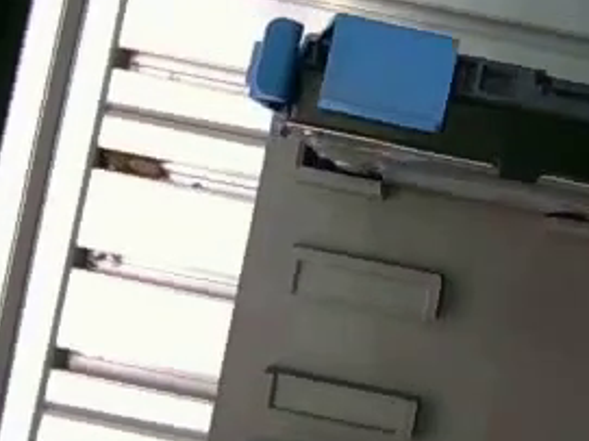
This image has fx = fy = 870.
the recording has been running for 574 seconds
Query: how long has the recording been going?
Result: 574 seconds
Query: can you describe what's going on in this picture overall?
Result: it's a tilted, slightly blurry close-up of a bright white slatted surface on the left, with some brownish marks on a few of the slats. a greyish panel with raised rectangular outlines fills much of the right side, and a dark strip with coloured parts runs across the top right.
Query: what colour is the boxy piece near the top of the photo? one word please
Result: blue
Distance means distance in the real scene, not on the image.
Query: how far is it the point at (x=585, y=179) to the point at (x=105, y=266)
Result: About 0.228 metres
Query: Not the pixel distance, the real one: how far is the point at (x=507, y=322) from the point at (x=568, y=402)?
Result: About 0.038 metres
